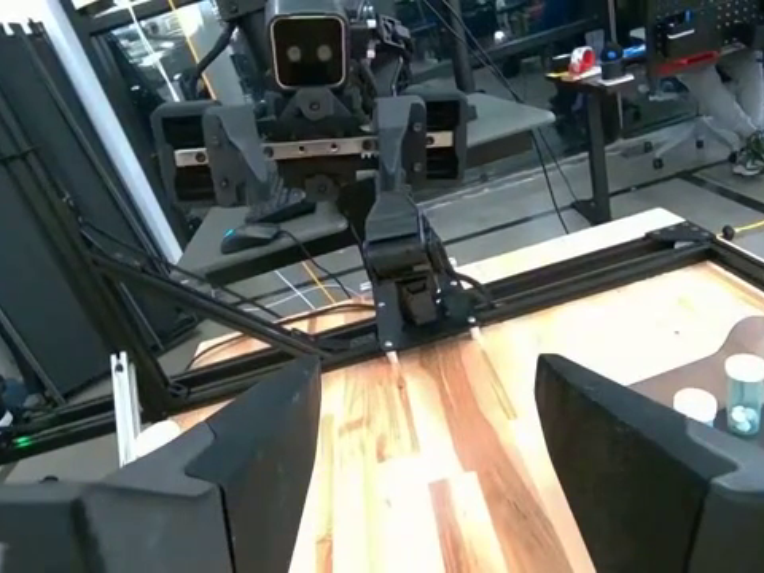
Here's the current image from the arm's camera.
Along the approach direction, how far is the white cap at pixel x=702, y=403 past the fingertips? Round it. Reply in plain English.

The fingertips would draw level with the white cap at pixel x=702, y=403 after a forward move of 22 cm.

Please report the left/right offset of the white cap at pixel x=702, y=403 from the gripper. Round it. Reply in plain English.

The lateral move that lines the hand up with the white cap at pixel x=702, y=403 is 21 cm right.

